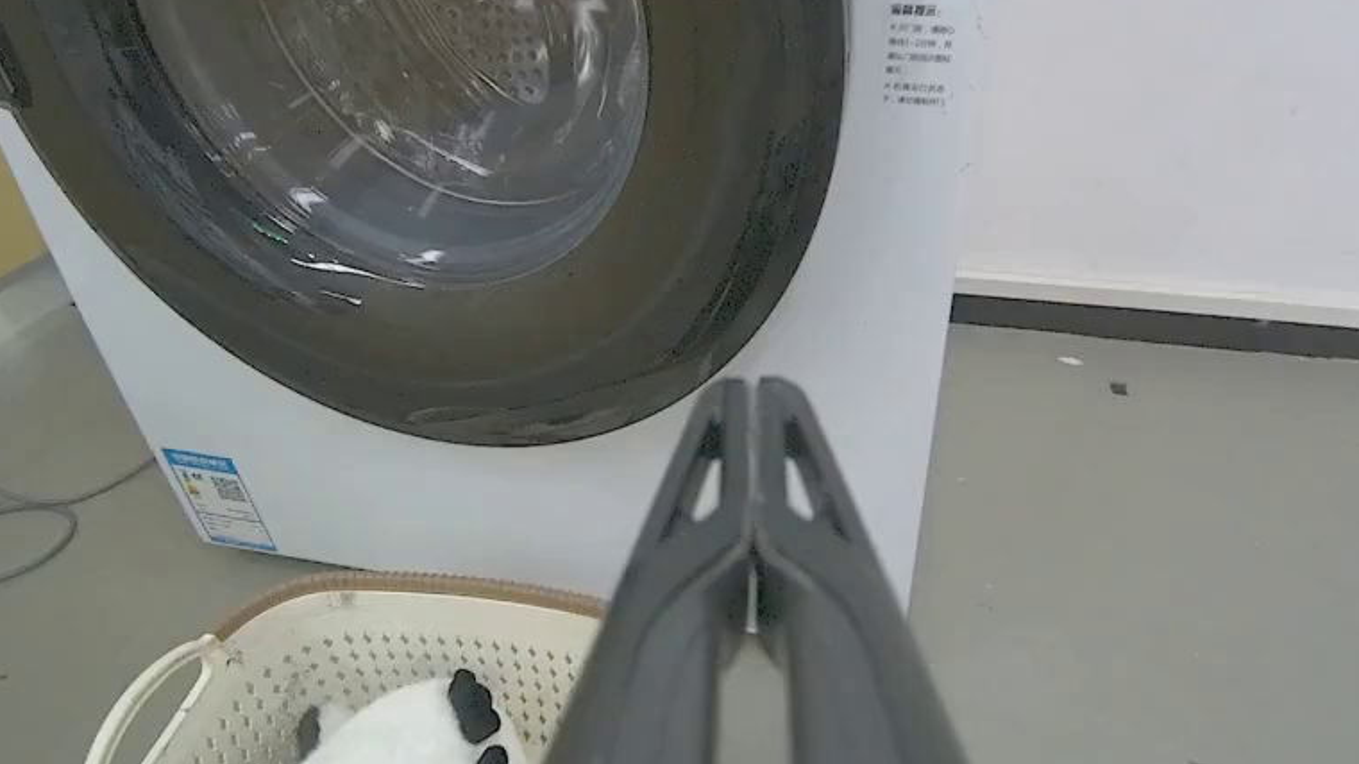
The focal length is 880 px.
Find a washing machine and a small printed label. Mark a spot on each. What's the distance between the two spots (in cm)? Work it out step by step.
Washing machine: pixel (465, 11), depth ~ 48.8 cm
Small printed label: pixel (920, 34), depth ~ 40.0 cm
Difference across the image ~ 23.9 cm
Depth difference = 48.8 - 40.0 = 8.8 cm
Total distance = sqrt(difference across the image**2 + depth difference**2) = sqrt(23.9**2 + 8.8**2) = 25.5 cm
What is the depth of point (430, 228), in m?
0.56
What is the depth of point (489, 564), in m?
0.70
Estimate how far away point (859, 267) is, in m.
0.47
